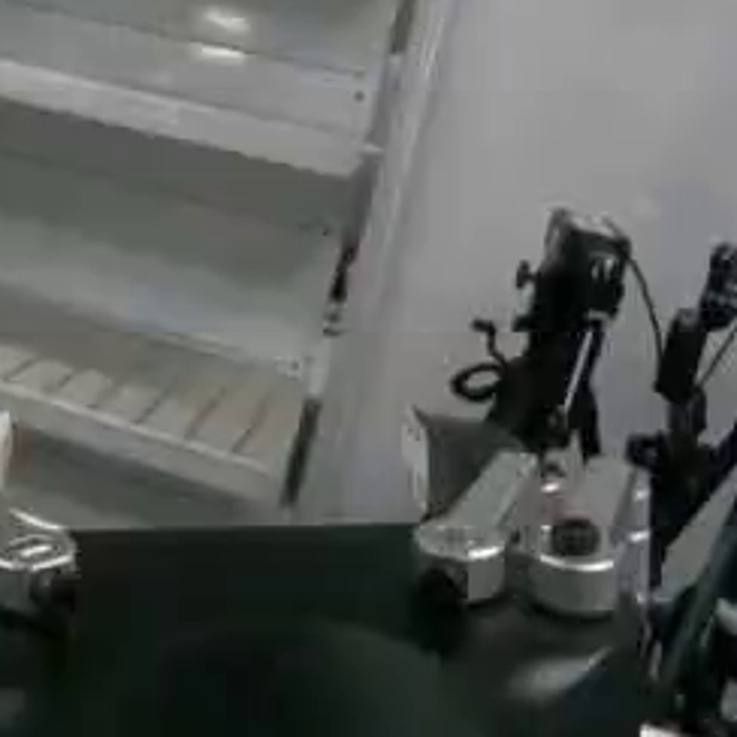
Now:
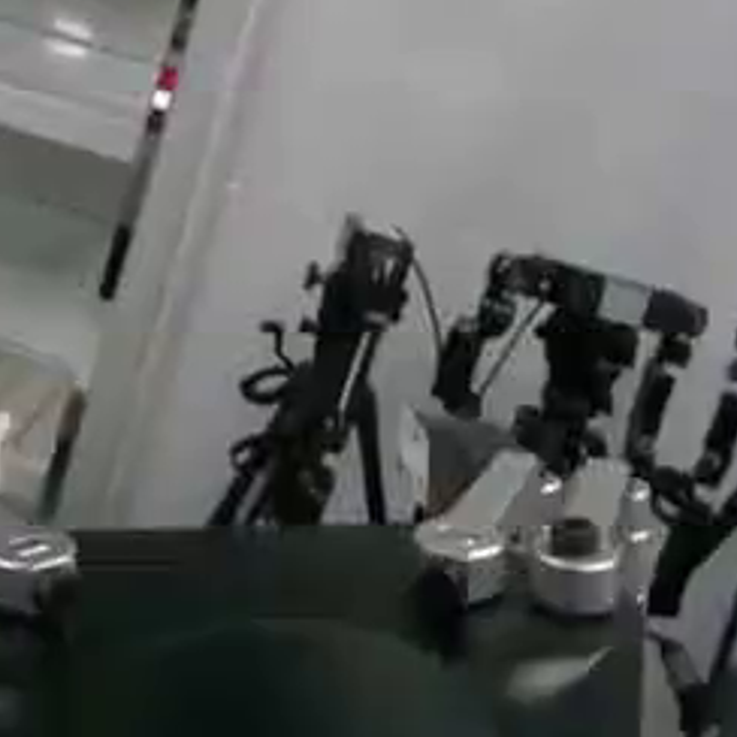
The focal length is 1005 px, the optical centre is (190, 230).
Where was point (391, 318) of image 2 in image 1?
[609, 314]
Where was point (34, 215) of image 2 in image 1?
[239, 226]
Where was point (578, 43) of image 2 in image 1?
out of view
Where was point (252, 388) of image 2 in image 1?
[462, 385]
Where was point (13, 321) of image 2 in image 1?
[224, 328]
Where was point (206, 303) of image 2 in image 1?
[408, 302]
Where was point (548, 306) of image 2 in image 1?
out of view
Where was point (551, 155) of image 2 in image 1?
out of view
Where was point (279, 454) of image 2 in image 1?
hidden
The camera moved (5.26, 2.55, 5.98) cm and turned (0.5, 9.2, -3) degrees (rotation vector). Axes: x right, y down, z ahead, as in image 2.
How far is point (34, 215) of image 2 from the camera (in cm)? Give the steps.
Same point in image 1: (239, 226)
Lens distortion: small
Corrected for the turn = (239, 226) rotated by (-0.5, -9.2, 3) degrees = (77, 233)
Parallax in x = 77 - 34 = 43 px
Pixels from centre = 77 - 190 = -113 px
Depth = (focal length · move right - pixels from centre · move ahead) / parallax = (1005 · 5.26 - (-113) · 5.98) / 43 = (5286.3 - (-675.74)) / 43 = 5962.04 / 43 = 138.7 cm
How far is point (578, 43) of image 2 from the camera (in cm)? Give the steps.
Same point in image 1: out of view, so can't triangulate
Depth by eye ≈ 149.2 cm
